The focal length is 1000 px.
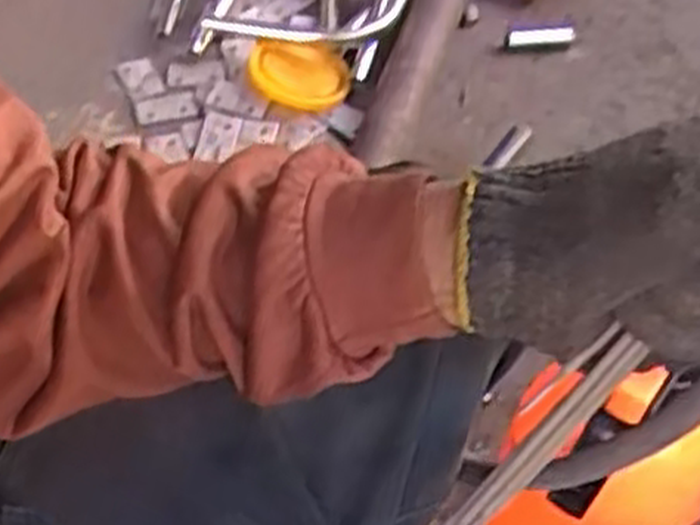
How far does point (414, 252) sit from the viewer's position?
36.2 centimetres

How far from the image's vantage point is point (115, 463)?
1.411 ft

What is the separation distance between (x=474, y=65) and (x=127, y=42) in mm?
426

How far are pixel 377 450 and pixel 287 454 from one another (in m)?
0.039

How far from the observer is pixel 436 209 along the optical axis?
14.01 inches

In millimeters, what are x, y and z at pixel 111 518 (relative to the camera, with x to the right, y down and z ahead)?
(-105, 112, 427)

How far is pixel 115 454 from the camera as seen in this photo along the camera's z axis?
16.97 inches

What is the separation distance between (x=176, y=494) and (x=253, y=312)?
103mm

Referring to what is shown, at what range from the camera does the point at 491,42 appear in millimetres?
1222

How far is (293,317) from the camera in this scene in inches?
14.49

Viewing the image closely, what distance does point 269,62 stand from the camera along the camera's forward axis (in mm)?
1129

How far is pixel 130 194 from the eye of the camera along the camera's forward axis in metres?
0.376

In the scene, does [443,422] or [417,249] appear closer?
[417,249]

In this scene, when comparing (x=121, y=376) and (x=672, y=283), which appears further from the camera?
(x=121, y=376)

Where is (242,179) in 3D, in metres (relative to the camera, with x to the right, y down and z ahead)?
(-0.040, -0.031, 0.371)

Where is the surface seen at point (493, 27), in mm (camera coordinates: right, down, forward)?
(167, -274, 1215)

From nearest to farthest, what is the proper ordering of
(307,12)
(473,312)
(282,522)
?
(473,312), (282,522), (307,12)

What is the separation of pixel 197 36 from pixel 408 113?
0.839 ft

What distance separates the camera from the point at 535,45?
1.230 m

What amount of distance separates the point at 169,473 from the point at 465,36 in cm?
93.9

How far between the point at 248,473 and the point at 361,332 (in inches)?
3.72

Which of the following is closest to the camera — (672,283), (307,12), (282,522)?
(672,283)

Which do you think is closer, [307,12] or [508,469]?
[508,469]
